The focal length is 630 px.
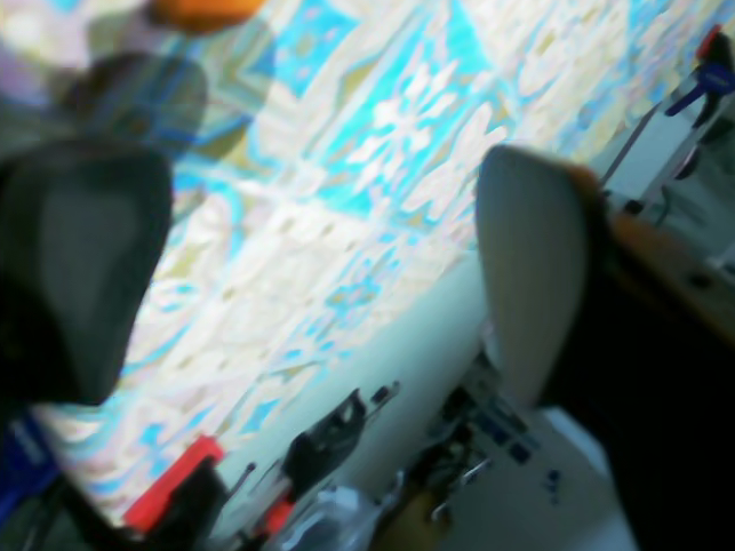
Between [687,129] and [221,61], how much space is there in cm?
77.4

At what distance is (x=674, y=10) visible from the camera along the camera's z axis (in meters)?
0.486

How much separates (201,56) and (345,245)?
6.32 inches

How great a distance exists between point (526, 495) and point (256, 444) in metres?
1.547

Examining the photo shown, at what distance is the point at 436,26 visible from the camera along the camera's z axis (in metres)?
0.216

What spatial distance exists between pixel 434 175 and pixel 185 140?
0.612 feet

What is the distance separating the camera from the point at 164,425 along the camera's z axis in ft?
0.872

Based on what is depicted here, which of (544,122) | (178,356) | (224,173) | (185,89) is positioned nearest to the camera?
(185,89)

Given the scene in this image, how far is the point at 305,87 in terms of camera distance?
0.179 m

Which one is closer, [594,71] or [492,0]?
[492,0]

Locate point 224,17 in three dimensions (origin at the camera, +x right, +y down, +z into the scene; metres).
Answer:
(-0.031, -0.056, 0.128)

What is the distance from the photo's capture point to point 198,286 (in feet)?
0.684

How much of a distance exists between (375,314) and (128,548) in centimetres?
19.7

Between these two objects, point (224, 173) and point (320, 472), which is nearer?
point (224, 173)

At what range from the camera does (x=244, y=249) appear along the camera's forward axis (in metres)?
0.216

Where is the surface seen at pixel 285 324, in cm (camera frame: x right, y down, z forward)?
(-4.0, 2.3, 30.0)

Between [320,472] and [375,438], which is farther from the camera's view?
[375,438]

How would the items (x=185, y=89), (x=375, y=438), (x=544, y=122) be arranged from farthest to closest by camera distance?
(x=375, y=438)
(x=544, y=122)
(x=185, y=89)

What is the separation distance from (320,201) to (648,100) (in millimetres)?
526

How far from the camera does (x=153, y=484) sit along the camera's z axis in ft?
0.996

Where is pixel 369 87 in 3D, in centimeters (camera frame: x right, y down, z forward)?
(0.0, -6.4, 21.0)

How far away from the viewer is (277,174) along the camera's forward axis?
0.199 metres

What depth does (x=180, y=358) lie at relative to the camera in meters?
0.234
